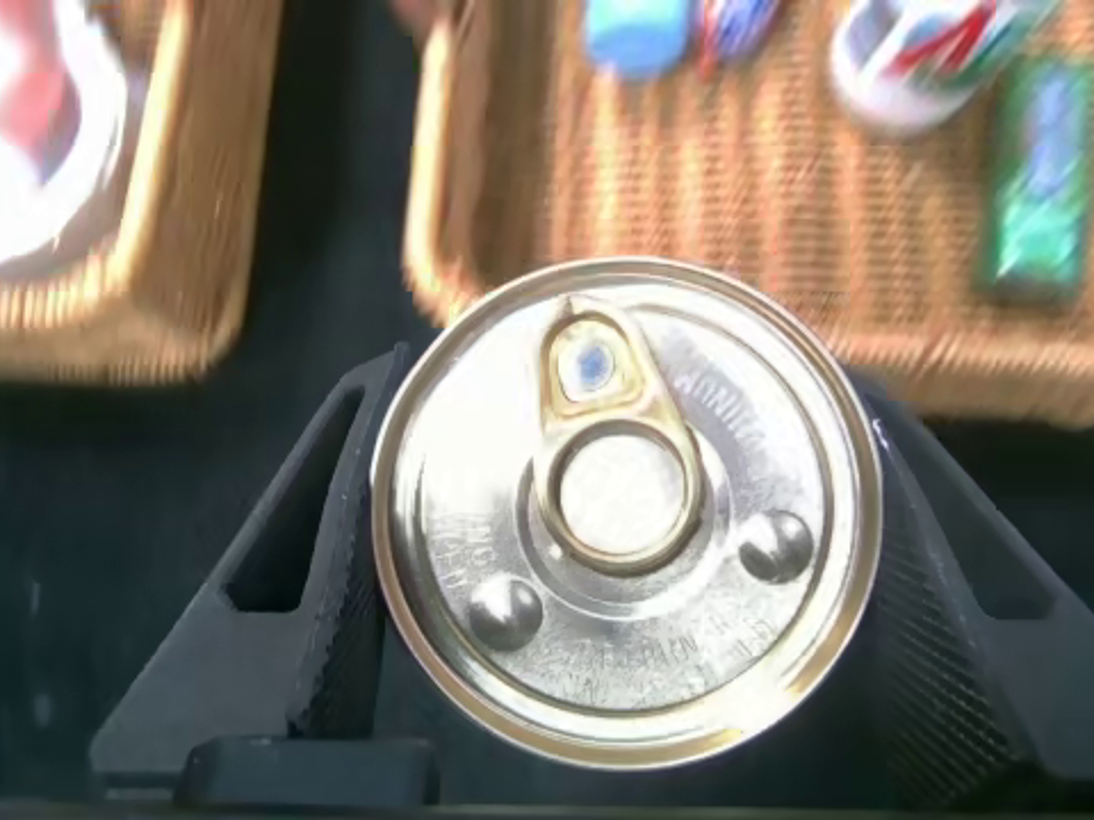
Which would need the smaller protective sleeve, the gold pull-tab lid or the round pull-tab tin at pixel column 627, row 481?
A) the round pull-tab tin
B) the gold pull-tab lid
B)
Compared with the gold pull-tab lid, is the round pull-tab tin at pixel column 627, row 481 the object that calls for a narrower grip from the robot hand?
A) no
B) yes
A)
